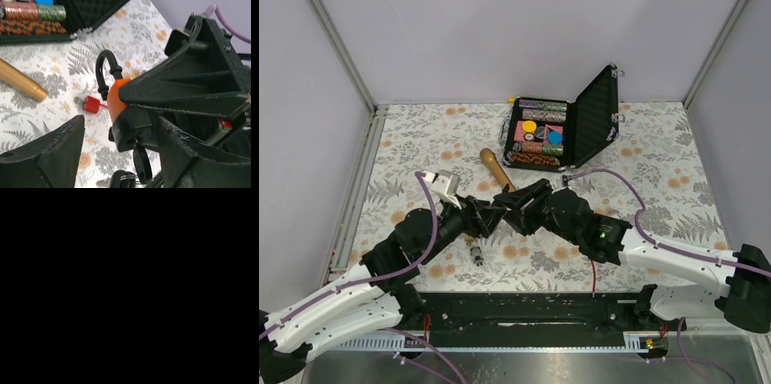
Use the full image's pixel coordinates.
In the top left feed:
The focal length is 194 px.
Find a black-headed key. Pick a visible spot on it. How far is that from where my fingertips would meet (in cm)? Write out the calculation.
Where the fingertips would meet: at (119, 120), depth ≈ 14.9 cm
Black-headed key: at (141, 163), depth ≈ 12.9 cm
Forward = object depth - fingertip depth = 12.9 - 14.9 = -2.0 cm
Right of the fingertips ≈ 1.6 cm
Down from the fingertips ≈ 2.7 cm
Straight-line distance = √(forward² + right² + down²) = √((-2.0)² + 1.6² + 2.7²) = 3.7 cm
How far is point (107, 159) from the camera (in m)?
0.399
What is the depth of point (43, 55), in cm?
44.2
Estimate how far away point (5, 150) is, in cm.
32.0
